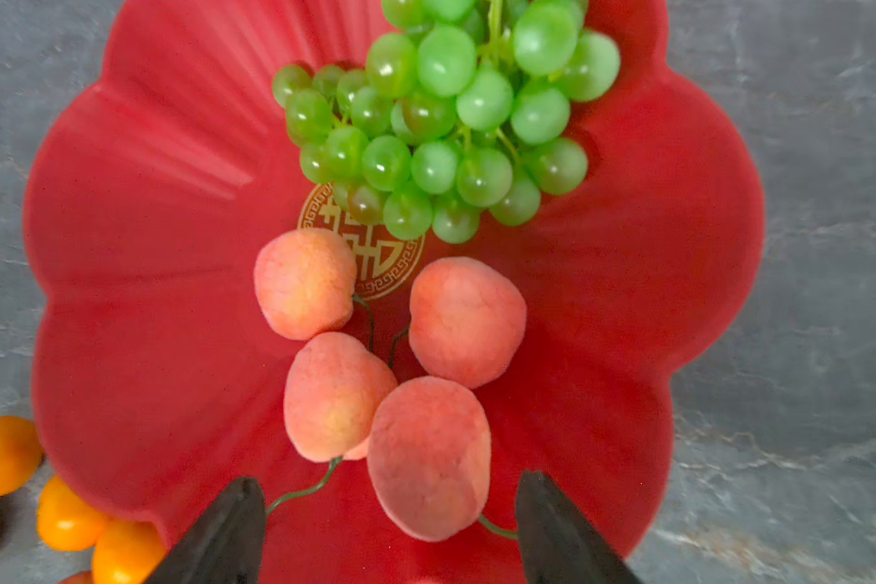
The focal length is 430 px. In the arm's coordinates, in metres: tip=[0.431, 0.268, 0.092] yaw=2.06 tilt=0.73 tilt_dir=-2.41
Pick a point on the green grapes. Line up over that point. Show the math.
Green grapes: at (456, 89)
Spot straight below the gripper: (408, 470)
Error right in the picture ≈ 0.017 m
Error up in the picture ≈ 0.103 m
Picture right, in the arm's axes = (cos(yaw), sin(yaw)) = (cos(2.06), sin(2.06)) = (-0.470, 0.883)
Picture up, in the arm's axes = (-sin(yaw), cos(yaw)) = (-0.883, -0.470)
Move = error right · picture right + error up · picture up = 0.017 · (-0.470, 0.883) + 0.103 · (-0.883, -0.470) = (-0.099, -0.033) m
Target = tip + move = (0.431, 0.268) + (-0.099, -0.033) = (0.332, 0.235) m
Distance to move = √((-0.099)² + (-0.033)²) = 0.104 m
Lined up already (within 0.02 m)? 0.104 ≥ 0.02, so no
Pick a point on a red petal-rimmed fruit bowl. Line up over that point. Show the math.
Red petal-rimmed fruit bowl: at (160, 267)
Spot straight below the gripper: (408, 470)
Error right in the picture ≈ -0.116 m
Error up in the picture ≈ 0.065 m
Picture right, in the arm's axes = (cos(yaw), sin(yaw)) = (cos(2.06), sin(2.06)) = (-0.470, 0.883)
Picture up, in the arm's axes = (-sin(yaw), cos(yaw)) = (-0.883, -0.470)
Move = error right · picture right + error up · picture up = -0.116 · (-0.470, 0.883) + 0.065 · (-0.883, -0.470) = (-0.003, -0.133) m
Target = tip + move = (0.431, 0.268) + (-0.003, -0.133) = (0.428, 0.135) m
Distance to move = √((-0.003)² + (-0.133)²) = 0.133 m
Lined up already (within 0.02 m)? 0.133 ≥ 0.02, so no
